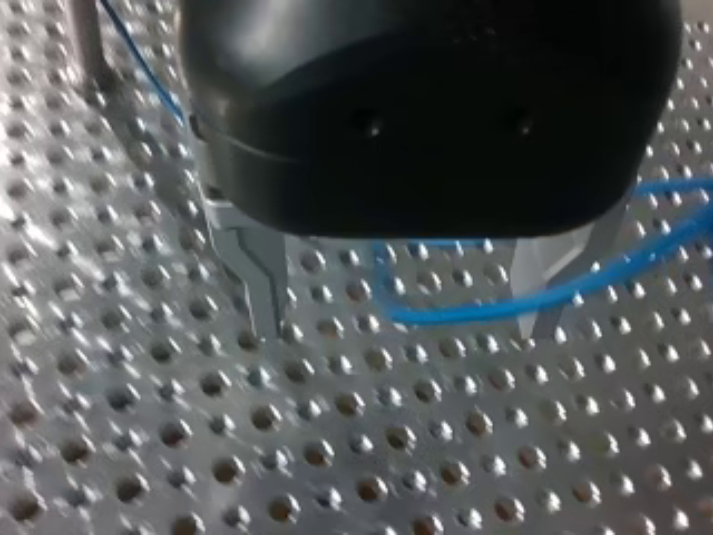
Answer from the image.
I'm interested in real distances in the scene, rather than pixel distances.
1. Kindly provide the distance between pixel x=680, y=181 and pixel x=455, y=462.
I get 0.182 meters.
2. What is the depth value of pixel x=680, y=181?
Pixel x=680, y=181 sits about 0.315 meters away.
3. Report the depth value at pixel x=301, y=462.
Its depth is about 0.213 meters.
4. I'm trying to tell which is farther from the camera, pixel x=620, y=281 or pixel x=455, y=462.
The farther one is pixel x=620, y=281.
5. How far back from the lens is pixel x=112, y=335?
I'd say 0.224 meters.
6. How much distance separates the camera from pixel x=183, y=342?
It's roughly 0.227 meters from the lens.
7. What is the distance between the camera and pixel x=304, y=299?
Looks like 0.245 meters.
